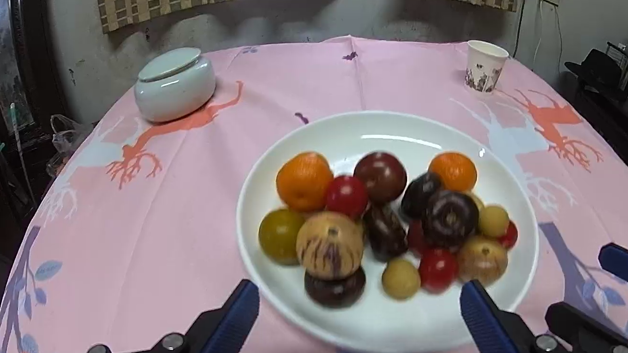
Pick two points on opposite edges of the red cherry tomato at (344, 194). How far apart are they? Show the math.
Physical size ≈ 3.0 cm
Edges: (327, 188), (368, 203)
Size in pixels = √((368 - 327)² + (203 - 188)²) = 44 px
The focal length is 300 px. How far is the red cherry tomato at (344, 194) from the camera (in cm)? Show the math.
Depth = focal length · physical size / size in pixels = 300 · 3.0 / 44 = 20.5 cm
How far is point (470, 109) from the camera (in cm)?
40.8
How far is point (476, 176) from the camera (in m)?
0.257
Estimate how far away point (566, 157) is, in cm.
33.5
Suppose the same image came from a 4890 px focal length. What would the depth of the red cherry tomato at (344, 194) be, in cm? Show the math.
Depth = focal length · physical size / size in pixels = 4890 · 3.0 / 44 = 333.4 cm
